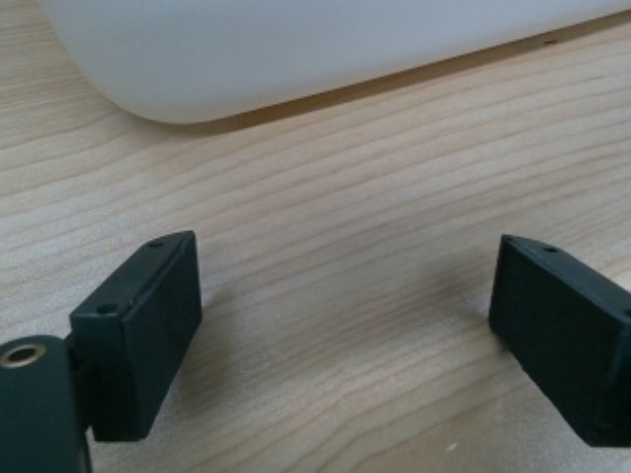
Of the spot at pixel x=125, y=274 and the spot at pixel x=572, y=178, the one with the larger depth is the spot at pixel x=572, y=178.
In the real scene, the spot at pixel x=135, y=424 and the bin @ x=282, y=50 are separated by nine centimetres, point to point.
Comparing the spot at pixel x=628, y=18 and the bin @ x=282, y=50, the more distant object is the spot at pixel x=628, y=18.
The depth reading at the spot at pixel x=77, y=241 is eleven centimetres.
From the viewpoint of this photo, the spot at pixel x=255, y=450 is nine centimetres away.
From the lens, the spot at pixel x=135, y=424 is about seven centimetres away.
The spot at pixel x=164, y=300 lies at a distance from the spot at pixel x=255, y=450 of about four centimetres.
